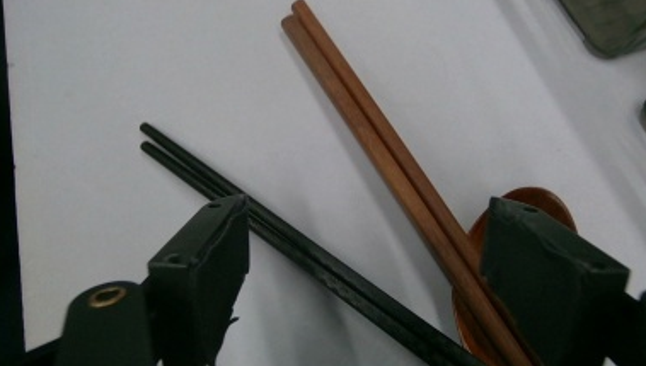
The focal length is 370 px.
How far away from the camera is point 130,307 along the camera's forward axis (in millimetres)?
58

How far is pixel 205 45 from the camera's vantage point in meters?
0.17

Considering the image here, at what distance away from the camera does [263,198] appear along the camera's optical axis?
5.67 inches

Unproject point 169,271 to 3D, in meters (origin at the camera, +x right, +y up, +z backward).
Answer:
(-0.026, -0.015, -0.062)

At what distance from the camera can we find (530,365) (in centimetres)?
11.3

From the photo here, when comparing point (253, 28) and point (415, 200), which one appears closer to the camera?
point (415, 200)

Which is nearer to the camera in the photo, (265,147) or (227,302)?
(227,302)

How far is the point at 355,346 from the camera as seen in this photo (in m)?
0.12

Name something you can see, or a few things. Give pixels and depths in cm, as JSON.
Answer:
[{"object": "brown wooden spoon", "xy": [547, 201], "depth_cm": 12.9}]

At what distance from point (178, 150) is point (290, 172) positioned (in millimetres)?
45

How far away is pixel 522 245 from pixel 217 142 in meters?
0.12

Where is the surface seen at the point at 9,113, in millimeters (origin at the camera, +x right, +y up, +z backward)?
(-129, 29, -155)

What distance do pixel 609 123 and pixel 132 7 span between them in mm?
226

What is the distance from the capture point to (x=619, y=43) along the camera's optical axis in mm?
167

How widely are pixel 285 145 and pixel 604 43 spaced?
0.511ft

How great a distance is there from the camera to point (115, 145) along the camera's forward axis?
15.1 cm

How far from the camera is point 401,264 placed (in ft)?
0.45
